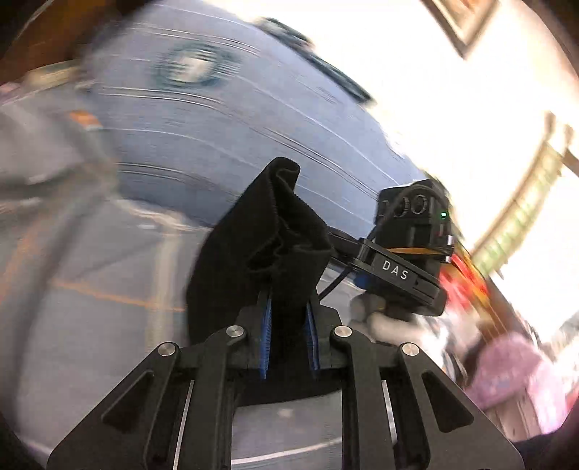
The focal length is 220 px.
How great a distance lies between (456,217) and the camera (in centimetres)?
112.1

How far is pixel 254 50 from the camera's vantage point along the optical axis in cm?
35.7

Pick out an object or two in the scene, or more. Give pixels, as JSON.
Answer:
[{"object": "black pants", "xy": [261, 246]}, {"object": "grey bedspread", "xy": [90, 307]}]

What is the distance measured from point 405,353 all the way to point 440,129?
1036 mm

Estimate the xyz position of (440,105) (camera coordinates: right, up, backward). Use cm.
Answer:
(64.9, 55.4, -65.0)

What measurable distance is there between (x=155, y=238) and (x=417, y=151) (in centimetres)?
94.5

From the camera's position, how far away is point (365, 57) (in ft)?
1.619

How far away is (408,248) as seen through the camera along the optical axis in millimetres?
163

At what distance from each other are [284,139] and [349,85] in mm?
275

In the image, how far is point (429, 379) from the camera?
5.4cm

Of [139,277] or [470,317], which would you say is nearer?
[139,277]

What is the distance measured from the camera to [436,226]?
158 millimetres

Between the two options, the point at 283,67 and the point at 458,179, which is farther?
the point at 458,179

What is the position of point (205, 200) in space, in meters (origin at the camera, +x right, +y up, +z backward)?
(-0.170, 0.077, -0.441)

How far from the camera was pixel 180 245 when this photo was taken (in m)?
0.348

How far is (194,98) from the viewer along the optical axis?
34.9 cm

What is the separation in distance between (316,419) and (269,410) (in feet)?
0.253

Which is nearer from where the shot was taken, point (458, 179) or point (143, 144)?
point (143, 144)
